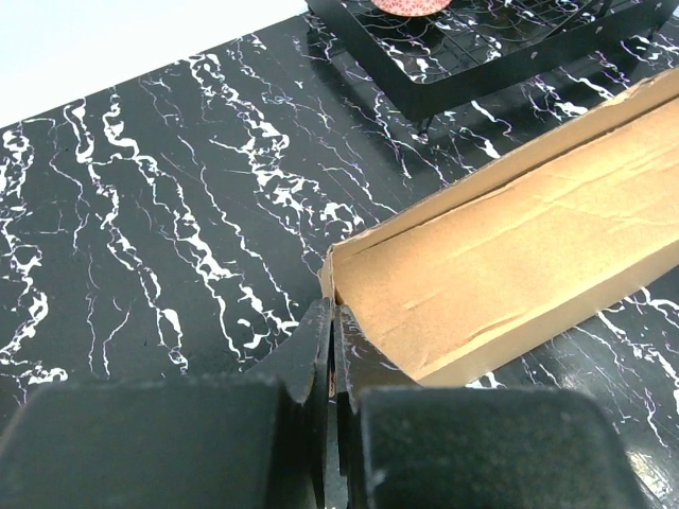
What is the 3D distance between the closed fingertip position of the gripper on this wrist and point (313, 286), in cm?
23.0

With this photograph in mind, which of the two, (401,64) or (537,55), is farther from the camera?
(401,64)

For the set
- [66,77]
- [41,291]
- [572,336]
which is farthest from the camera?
[66,77]

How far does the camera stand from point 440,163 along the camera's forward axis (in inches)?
17.56

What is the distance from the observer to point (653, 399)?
325 mm

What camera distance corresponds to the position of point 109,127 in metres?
0.48

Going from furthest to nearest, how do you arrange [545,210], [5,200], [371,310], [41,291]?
[5,200] > [41,291] > [545,210] > [371,310]

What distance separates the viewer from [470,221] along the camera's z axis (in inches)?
7.81

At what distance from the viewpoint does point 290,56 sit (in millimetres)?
539

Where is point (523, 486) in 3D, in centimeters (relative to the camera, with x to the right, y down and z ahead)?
(1.3, 1.7, 3.0)

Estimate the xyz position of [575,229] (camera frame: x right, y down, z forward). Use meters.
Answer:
(0.114, -0.014, 0.200)

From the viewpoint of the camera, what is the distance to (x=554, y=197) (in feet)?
0.68

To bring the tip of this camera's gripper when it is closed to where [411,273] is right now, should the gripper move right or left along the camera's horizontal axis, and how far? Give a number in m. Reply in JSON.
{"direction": "right", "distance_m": 0.034}

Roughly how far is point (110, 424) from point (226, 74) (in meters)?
0.57

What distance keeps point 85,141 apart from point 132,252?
17.5 cm

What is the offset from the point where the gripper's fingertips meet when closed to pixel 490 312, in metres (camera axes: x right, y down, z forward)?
(0.068, 0.005, 0.034)

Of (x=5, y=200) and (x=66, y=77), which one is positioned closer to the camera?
(x=5, y=200)

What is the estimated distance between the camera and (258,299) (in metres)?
0.37

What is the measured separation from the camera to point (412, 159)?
17.72 inches

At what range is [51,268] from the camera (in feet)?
1.28

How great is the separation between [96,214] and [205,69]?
0.24 metres

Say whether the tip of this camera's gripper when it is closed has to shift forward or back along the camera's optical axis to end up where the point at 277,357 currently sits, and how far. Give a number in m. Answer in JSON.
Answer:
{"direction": "back", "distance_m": 0.057}

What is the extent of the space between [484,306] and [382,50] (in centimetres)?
34.4

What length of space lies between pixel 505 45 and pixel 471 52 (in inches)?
1.97

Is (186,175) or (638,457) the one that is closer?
(638,457)

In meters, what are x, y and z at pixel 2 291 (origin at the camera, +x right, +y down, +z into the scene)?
(-0.315, 0.030, 0.381)

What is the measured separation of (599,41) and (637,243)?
0.42 metres
